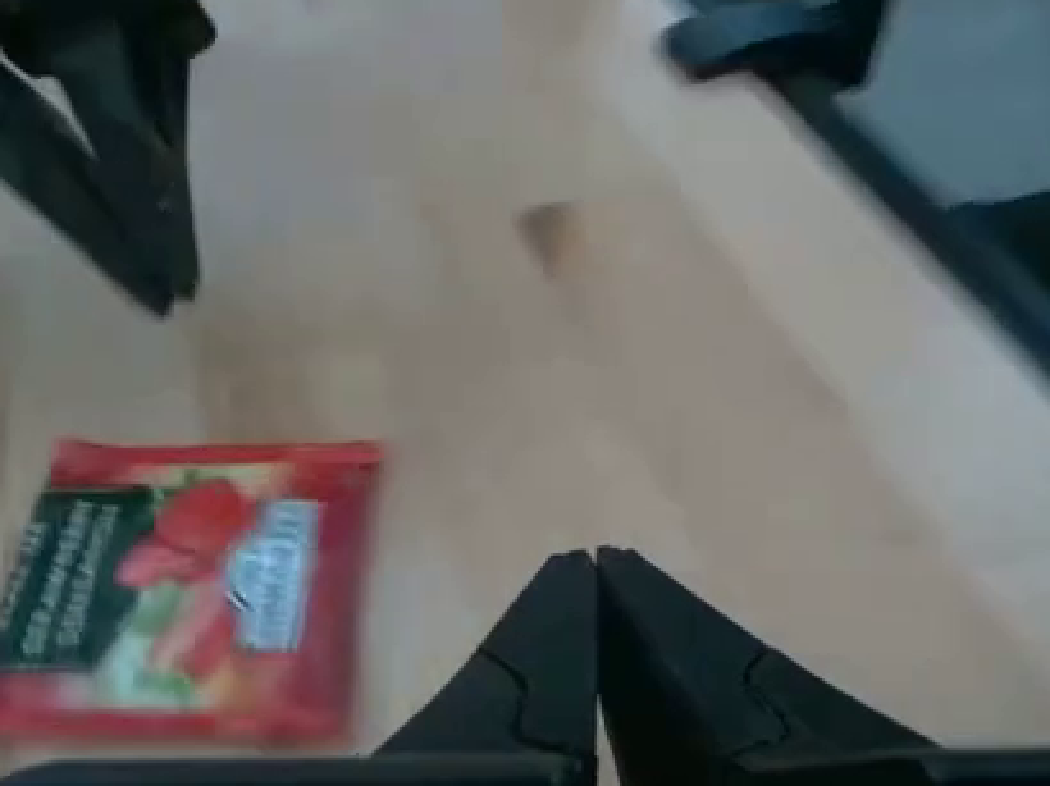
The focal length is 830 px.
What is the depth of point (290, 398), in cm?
20.3
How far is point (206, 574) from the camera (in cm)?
17.4
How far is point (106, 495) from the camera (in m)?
0.19
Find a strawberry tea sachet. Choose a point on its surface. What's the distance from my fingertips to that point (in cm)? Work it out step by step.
Where the fingertips would meet: pixel (586, 570), depth ≈ 11.0 cm
Strawberry tea sachet: pixel (175, 623), depth ≈ 16.8 cm
Forward = object depth - fingertip depth = 16.8 - 11.0 = 5.8 cm
Right of the fingertips ≈ -7.8 cm
Down from the fingertips ≈ 2.1 cm
Straight-line distance = sqrt(forward^2 + right^2 + down^2) = sqrt(5.8^2 + (-7.8)^2 + 2.1^2) = 9.9 cm
